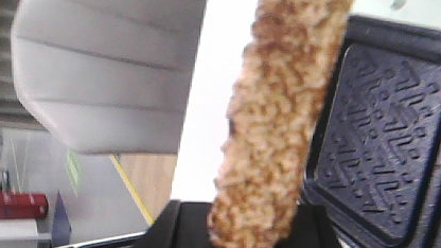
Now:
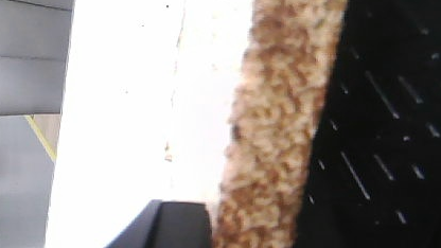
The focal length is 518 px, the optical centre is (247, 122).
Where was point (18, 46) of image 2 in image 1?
[128, 98]
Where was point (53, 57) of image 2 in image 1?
[156, 107]
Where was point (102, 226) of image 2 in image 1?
hidden
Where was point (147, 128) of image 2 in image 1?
hidden
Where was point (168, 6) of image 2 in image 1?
hidden
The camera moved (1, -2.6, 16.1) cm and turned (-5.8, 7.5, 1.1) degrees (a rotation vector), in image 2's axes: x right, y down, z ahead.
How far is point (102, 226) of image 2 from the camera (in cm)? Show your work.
Same point in image 1: hidden, so can't triangulate
Depth ≈ 46.0 cm
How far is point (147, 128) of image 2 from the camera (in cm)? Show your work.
Same point in image 1: hidden, so can't triangulate
Depth ≈ 39.2 cm
